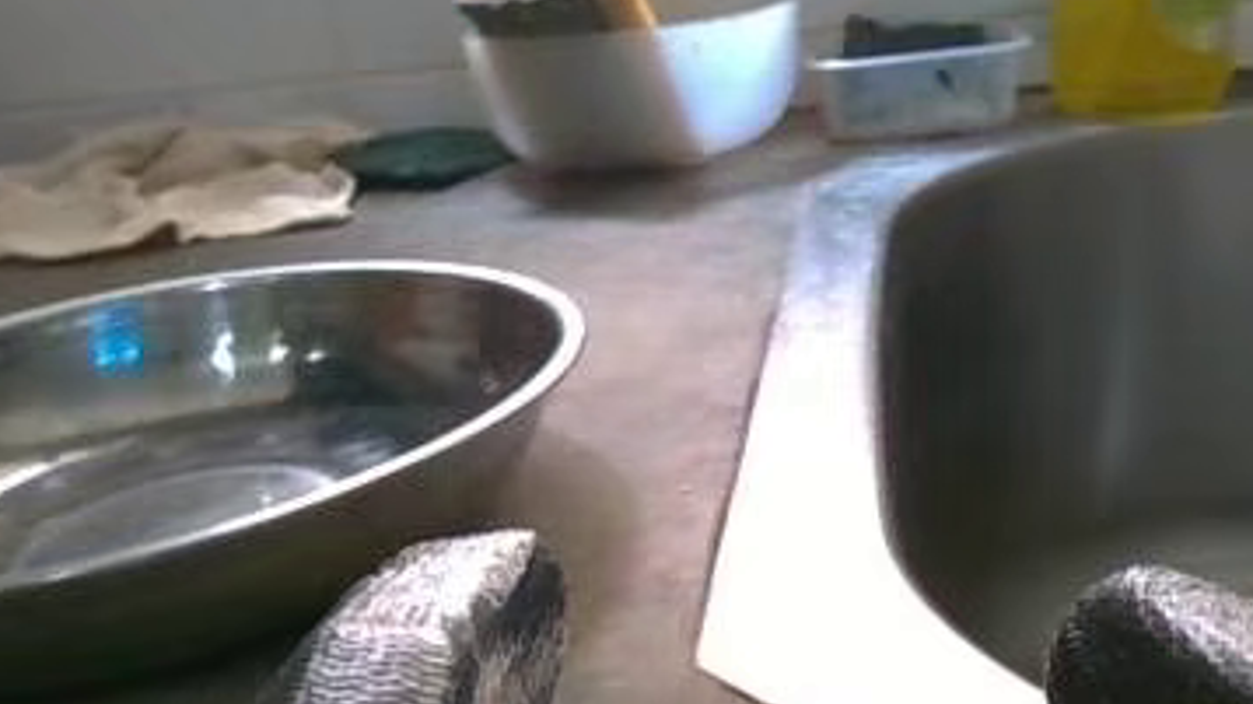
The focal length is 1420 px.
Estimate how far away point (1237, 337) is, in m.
0.57
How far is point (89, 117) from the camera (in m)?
0.69
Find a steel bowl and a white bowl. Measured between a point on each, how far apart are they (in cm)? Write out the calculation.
Steel bowl: pixel (99, 488), depth ≈ 30.7 cm
White bowl: pixel (677, 92), depth ≈ 53.1 cm
Gap in the image plane ≈ 18.6 cm
Depth gap = 53.1 - 30.7 = 22.4 cm
Total distance = √(gap in the image plane² + depth gap²) = √(18.6² + 22.4²) = 29.1 cm
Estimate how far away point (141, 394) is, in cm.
32.4
